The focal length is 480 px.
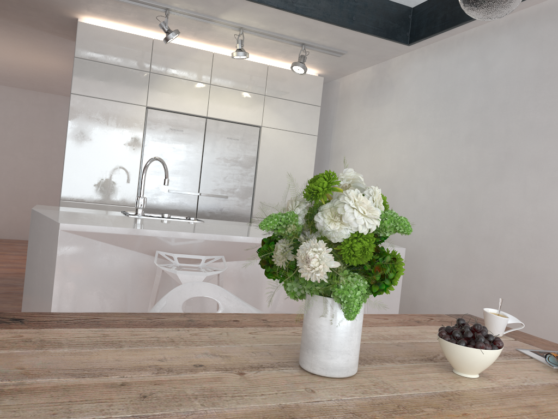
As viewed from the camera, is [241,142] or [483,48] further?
[241,142]

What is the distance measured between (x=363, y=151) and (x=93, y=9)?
270 centimetres

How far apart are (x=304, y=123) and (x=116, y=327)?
4.04 meters

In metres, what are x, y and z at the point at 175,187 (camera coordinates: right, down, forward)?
(-0.97, -0.20, 4.54)

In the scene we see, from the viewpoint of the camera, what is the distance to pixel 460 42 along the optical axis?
3.65 metres

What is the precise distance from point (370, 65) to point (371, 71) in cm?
5

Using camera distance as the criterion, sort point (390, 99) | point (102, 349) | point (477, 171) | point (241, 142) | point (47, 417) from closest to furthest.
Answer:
point (47, 417) → point (102, 349) → point (477, 171) → point (390, 99) → point (241, 142)

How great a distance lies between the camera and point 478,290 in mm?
3280

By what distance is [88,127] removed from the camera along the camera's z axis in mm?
4194

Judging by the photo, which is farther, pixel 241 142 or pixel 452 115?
pixel 241 142

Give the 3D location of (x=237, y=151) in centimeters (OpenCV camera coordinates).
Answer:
(-41, -57, 476)

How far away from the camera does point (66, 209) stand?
3.06m

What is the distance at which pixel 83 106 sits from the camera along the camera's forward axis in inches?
164

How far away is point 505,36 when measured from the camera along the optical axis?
129 inches

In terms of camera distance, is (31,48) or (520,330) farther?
(31,48)

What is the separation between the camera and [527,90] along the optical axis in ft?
10.1

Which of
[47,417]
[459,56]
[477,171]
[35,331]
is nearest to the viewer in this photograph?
[47,417]

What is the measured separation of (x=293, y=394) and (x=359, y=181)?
451 mm

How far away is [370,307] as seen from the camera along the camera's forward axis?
3.17m

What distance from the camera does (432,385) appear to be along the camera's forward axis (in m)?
1.04

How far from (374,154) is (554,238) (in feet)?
6.56

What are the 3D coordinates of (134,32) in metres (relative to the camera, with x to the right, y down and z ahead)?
(-1.32, -1.62, 4.43)

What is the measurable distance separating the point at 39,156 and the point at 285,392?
841 cm
